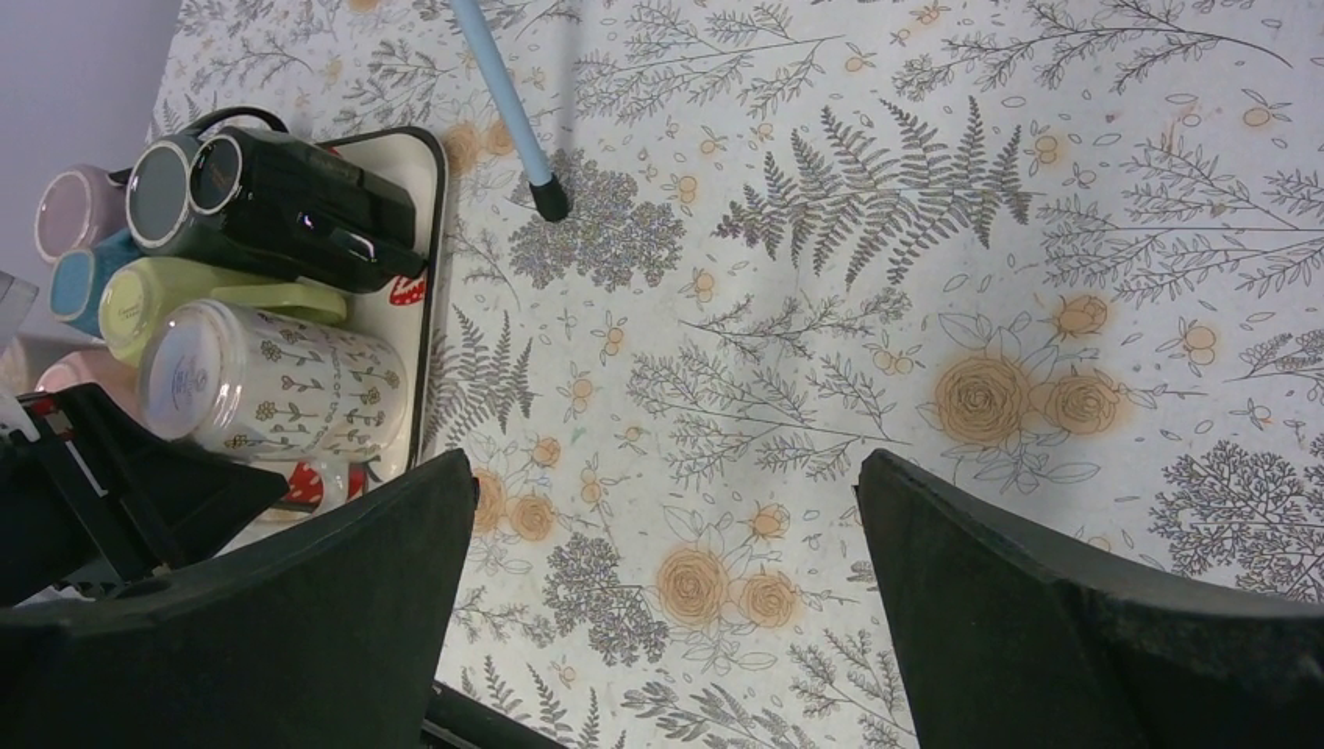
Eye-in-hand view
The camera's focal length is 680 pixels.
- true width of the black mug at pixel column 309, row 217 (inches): 3.1
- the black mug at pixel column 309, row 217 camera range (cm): 39.1
